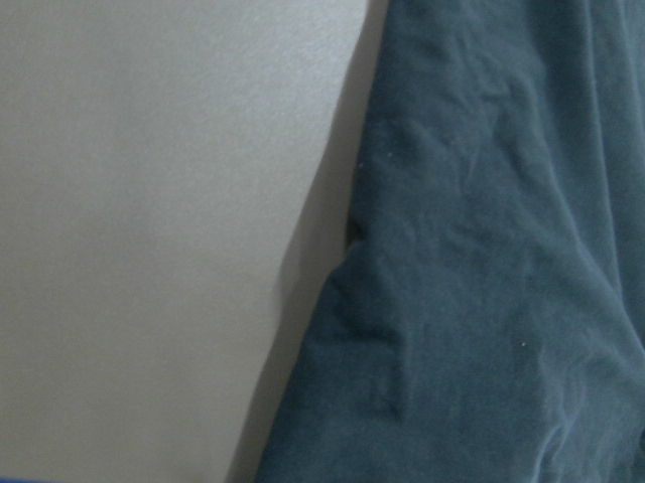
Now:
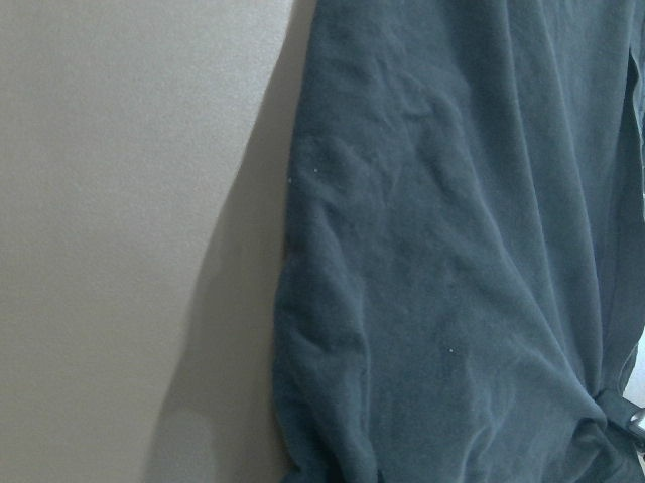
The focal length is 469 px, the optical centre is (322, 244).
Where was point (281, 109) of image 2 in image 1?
[357, 89]
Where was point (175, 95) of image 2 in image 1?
[255, 74]
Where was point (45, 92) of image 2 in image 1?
[130, 70]
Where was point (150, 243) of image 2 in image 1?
[229, 228]
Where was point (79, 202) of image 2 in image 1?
[161, 186]
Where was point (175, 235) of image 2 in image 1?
[253, 221]
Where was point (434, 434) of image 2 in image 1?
[506, 431]
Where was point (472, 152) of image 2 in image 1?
[546, 136]
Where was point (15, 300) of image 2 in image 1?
[100, 285]
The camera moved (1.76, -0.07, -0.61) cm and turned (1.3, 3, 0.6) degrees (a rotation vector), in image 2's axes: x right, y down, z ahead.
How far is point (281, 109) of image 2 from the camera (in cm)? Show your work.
In image 1: (357, 89)
Lens distortion: small
Corrected for the turn = (357, 89) rotated by (-1.3, -3, -0.6) degrees = (331, 101)
Disparity in x = 331 - 281 = 50 px
Pixels from centre = 331 - 322 = 9 px
Depth = (focal length · move right - pixels from centre · move ahead) / disparity = (469 · 1.76 - 9 · (-0.61)) / 50 = (825.44 - (-5.49)) / 50 = 830.93 / 50 = 16.6 cm
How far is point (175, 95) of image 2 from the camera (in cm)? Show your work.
In image 1: (255, 74)
Lens distortion: small
Corrected for the turn = (255, 74) rotated by (-1.3, -3, -0.6) degrees = (229, 85)
Disparity in x = 229 - 175 = 54 px
Pixels from centre = 229 - 322 = -93 px
Depth = (focal length · move right - pixels from centre · move ahead) / disparity = (469 · 1.76 - (-93) · (-0.61)) / 54 = (825.44 - 56.73) / 54 = 768.71 / 54 = 14.2 cm
